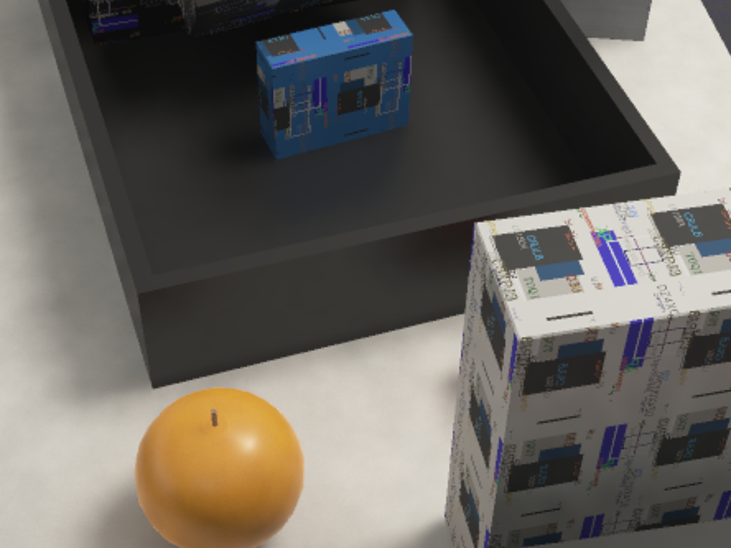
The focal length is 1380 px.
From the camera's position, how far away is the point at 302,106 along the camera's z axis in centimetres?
83.5

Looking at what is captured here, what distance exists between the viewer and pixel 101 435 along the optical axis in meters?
0.716

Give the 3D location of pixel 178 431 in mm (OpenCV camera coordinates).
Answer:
(-85, 72, 630)

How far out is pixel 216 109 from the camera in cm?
89.0

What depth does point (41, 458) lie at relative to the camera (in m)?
0.706

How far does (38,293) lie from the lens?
783 mm

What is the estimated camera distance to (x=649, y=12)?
93.5cm

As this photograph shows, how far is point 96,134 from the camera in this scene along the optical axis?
30.04 inches

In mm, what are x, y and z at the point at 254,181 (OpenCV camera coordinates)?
(-67, -56, 844)

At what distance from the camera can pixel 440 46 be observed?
0.940 metres

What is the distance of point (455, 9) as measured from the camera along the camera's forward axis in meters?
0.970
